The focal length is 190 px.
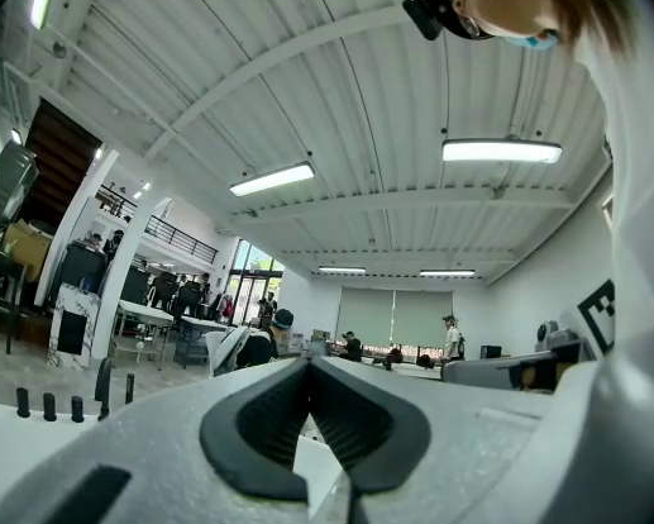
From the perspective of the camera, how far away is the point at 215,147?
6.292ft

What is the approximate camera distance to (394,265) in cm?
456.2

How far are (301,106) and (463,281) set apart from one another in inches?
214.40

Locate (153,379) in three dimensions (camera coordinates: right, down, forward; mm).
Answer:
(-2062, 1443, 1536)

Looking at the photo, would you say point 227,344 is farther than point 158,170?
No

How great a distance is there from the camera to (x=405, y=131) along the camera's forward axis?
1.572 metres

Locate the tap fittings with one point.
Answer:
[101, 386]

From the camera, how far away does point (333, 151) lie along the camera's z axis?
193.0 cm

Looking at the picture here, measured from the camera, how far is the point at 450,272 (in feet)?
12.168

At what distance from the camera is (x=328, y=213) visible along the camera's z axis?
9.017ft

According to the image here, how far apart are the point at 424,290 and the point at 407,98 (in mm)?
4687

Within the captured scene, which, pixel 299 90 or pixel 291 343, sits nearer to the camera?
pixel 299 90

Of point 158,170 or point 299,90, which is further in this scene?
point 158,170

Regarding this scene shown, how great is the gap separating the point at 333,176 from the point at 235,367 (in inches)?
91.06

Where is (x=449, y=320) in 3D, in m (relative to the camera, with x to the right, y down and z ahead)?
(2.711, 1.277, 3.763)

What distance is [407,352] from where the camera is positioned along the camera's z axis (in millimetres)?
4758

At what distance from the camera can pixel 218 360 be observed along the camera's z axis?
123.4cm

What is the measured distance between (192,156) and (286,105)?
1.560 metres
